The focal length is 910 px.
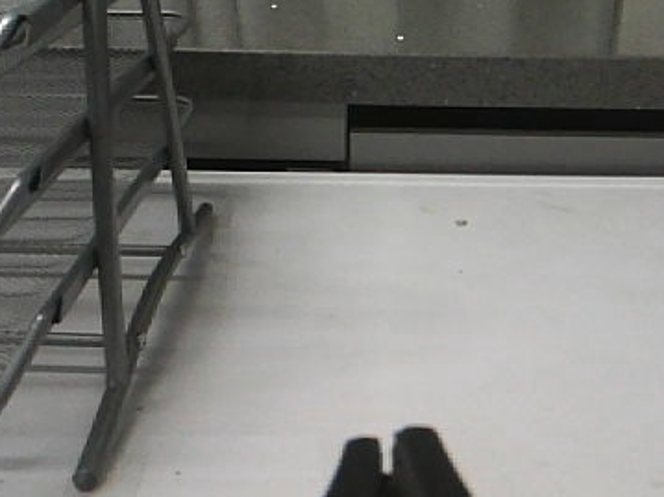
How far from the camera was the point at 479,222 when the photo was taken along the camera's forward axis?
0.619 meters

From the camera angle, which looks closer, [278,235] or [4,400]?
[4,400]

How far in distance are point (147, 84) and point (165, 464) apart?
208mm

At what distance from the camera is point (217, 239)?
600mm

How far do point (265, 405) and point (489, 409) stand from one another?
108 mm

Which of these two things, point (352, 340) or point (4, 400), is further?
point (352, 340)

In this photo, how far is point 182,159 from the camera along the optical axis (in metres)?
0.559

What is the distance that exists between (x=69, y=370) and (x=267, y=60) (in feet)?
0.955

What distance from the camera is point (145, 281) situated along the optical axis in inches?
21.15

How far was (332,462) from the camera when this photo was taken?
402 millimetres

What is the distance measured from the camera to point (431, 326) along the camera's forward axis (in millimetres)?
502

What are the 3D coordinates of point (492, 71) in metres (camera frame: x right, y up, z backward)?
(0.116, 0.128, -0.654)

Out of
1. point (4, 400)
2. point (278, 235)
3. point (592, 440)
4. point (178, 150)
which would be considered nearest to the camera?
point (4, 400)

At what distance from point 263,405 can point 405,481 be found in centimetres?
34.8

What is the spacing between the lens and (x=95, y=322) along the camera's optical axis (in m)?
0.483

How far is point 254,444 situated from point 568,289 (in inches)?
8.89

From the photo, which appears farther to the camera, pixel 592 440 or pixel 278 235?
pixel 278 235

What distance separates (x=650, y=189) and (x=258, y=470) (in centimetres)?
40.8

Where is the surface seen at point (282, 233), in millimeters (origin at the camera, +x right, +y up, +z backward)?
(-33, 10, -607)

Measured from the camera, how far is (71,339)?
18.22 inches

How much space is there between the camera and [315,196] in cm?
66.2

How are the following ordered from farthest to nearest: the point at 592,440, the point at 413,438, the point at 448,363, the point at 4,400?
1. the point at 448,363
2. the point at 592,440
3. the point at 4,400
4. the point at 413,438

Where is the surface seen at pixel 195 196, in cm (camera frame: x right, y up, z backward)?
(-9.8, 3.7, -66.4)
